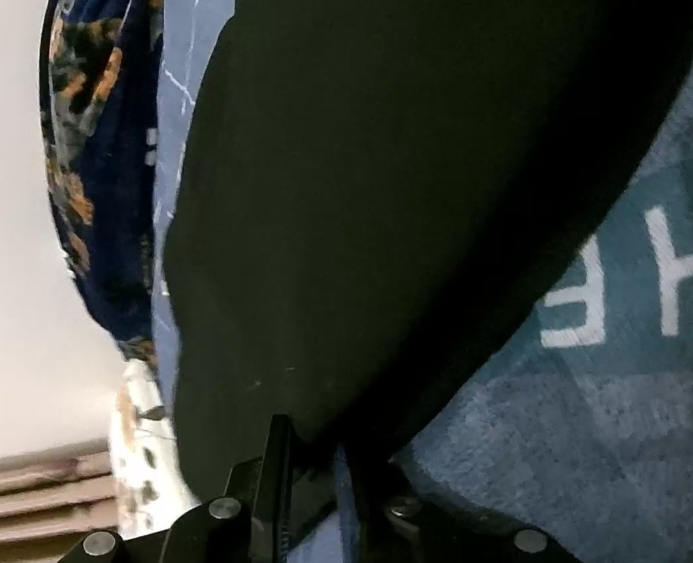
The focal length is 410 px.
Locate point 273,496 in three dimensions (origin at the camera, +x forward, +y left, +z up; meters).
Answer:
(0.079, 0.015, -0.046)

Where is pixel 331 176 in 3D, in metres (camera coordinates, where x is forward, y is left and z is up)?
(0.097, 0.003, 0.025)

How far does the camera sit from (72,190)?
17.56 inches

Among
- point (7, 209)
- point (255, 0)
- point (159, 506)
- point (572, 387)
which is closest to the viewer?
point (572, 387)

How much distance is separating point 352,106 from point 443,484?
89 millimetres

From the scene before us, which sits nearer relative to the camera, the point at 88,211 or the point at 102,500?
the point at 88,211

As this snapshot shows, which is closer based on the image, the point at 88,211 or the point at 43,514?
the point at 88,211

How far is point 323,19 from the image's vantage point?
9.3cm

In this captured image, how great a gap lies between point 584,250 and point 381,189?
0.136ft

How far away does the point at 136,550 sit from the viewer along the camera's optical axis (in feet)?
0.198

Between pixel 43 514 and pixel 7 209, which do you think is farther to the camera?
pixel 43 514

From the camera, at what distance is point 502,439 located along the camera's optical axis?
2.78 inches

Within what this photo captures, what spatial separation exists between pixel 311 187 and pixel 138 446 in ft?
2.850

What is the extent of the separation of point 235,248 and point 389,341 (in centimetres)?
10.2

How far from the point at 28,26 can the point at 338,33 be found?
605 mm

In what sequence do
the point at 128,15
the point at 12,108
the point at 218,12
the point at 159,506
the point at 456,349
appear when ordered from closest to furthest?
the point at 456,349 → the point at 218,12 → the point at 128,15 → the point at 12,108 → the point at 159,506

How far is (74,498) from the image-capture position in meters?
0.893

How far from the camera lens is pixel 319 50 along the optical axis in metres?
0.095

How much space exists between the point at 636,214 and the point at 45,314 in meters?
0.952

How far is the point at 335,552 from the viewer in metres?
0.139

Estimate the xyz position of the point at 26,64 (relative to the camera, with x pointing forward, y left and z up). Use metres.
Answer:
(0.400, 0.451, 0.339)

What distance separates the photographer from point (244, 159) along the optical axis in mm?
146

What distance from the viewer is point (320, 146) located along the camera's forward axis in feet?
0.326
